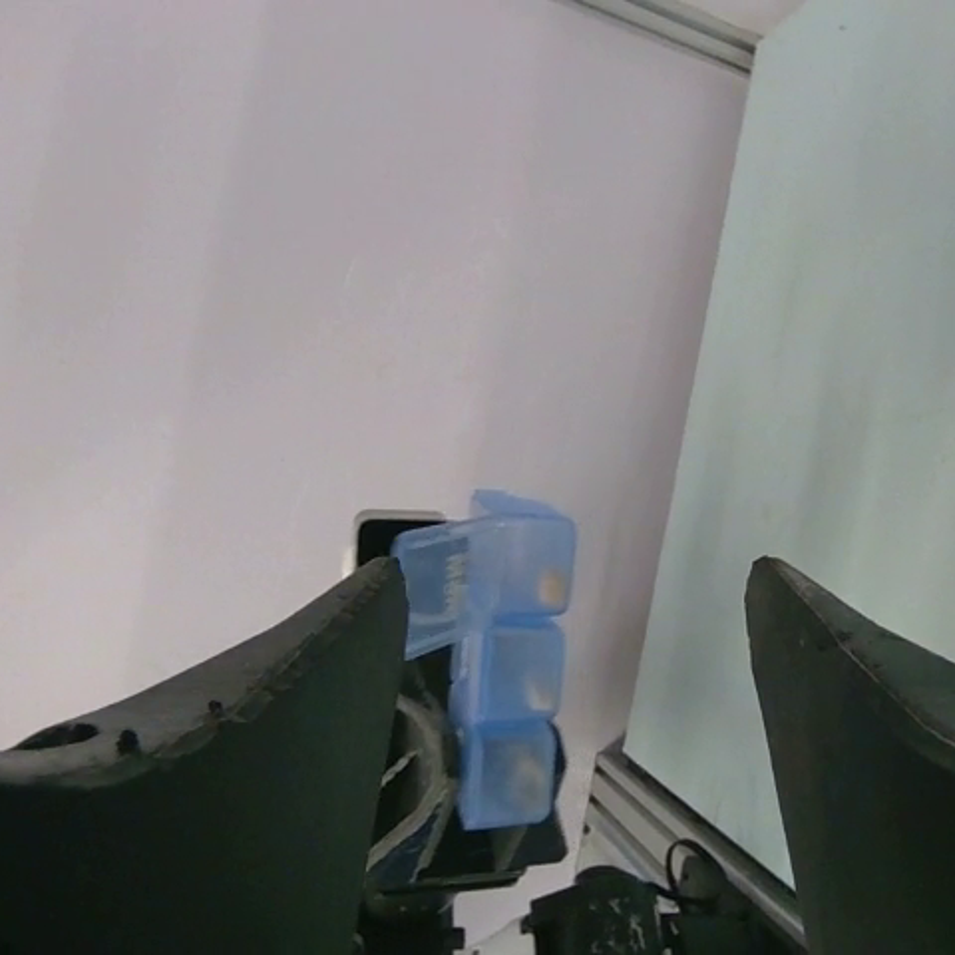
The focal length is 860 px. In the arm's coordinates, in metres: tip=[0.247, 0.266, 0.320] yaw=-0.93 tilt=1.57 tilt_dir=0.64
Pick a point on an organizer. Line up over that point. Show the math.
Organizer: pixel (512, 657)
Where the gripper would land: right of the picture
Gap right in the picture ≈ -0.071 m
Gap up in the picture ≈ 0.020 m
Picture right, in the arm's axes = (cos(yaw), sin(yaw)) = (cos(-0.93), sin(-0.93)) = (0.598, -0.802)
Picture up, in the arm's axes = (-sin(yaw), cos(yaw)) = (0.802, 0.598)
Move = gap right · picture right + gap up · picture up = -0.071 · (0.598, -0.802) + 0.020 · (0.802, 0.598) = (-0.026, 0.069) m
New position = tip + move = (0.247, 0.266) + (-0.026, 0.069) = (0.221, 0.335) m
Length of the move = √((-0.026)² + 0.069²) = 0.074 m
Lined up before moving (within 0.02 m)? 0.074 ≥ 0.02, so no
